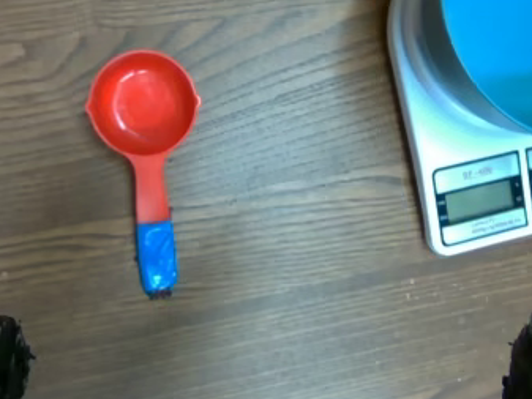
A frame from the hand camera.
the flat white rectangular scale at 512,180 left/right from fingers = 16.7 cm right.
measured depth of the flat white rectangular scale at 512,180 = 36.1 cm.
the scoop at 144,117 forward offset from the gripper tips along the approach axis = 23.3 cm.
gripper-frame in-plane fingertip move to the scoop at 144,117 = 8.3 cm left / 4.3 cm down.
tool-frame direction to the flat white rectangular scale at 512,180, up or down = Down.
